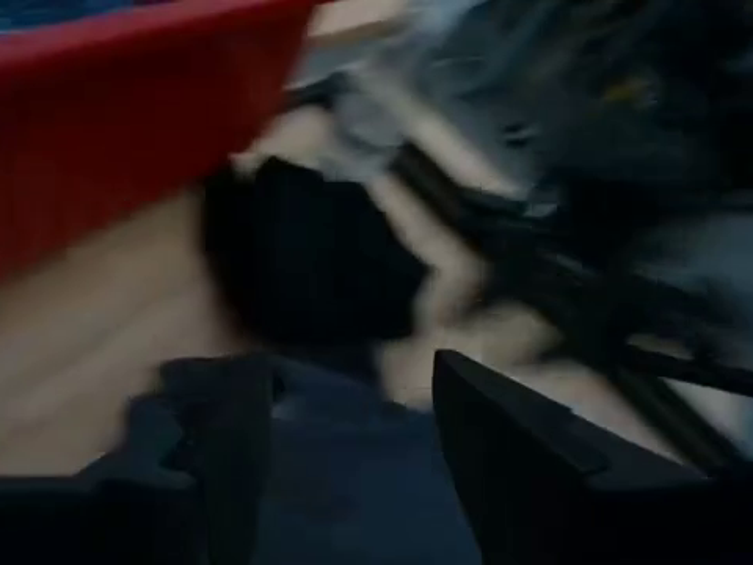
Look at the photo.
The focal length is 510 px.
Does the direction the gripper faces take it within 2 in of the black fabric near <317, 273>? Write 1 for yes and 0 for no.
0
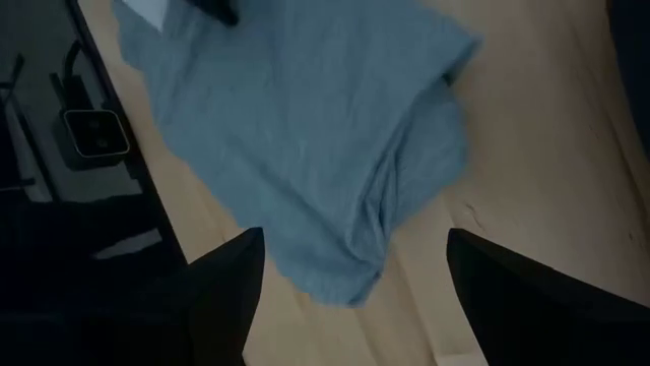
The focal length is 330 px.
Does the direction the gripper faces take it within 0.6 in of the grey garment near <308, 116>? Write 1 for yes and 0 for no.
0
